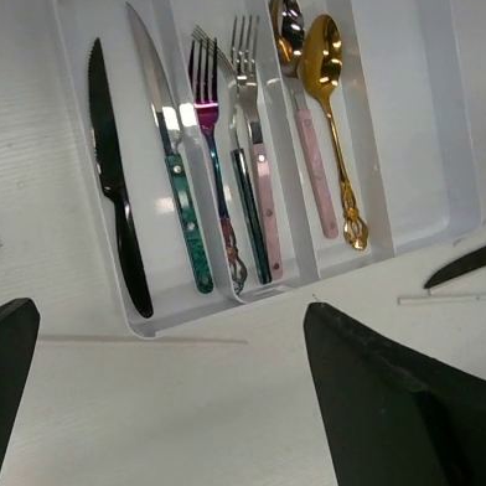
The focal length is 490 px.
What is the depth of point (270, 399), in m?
0.432
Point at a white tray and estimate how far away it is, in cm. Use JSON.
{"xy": [398, 99], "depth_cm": 45.3}
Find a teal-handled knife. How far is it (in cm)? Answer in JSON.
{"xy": [166, 120], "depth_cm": 38.2}
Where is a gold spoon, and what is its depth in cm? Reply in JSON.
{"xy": [321, 68], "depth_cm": 40.2}
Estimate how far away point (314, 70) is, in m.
0.403
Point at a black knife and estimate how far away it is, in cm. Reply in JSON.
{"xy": [103, 123], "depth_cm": 36.7}
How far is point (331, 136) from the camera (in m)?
0.429
